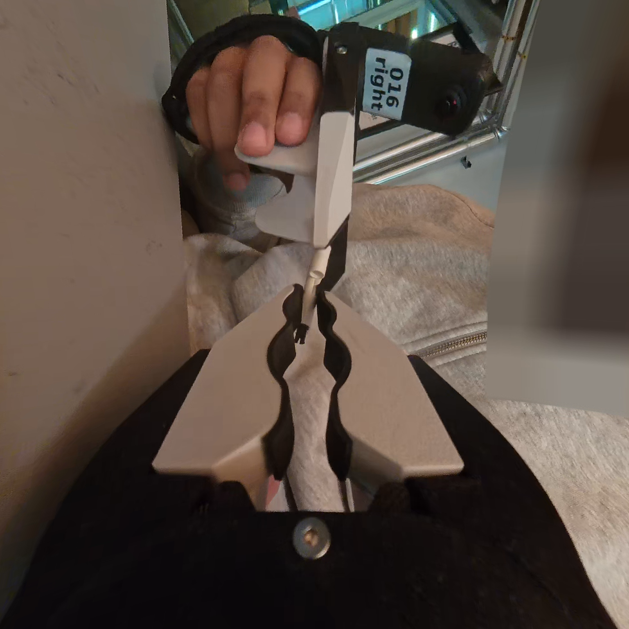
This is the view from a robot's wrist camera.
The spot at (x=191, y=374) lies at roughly 87 millimetres from the camera.
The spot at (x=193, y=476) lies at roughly 62 millimetres from the camera.
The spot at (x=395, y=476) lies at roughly 63 millimetres from the camera.
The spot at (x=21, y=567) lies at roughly 60 millimetres from the camera.
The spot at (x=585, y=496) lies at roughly 195 millimetres from the camera.
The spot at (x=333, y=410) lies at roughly 77 millimetres from the camera.
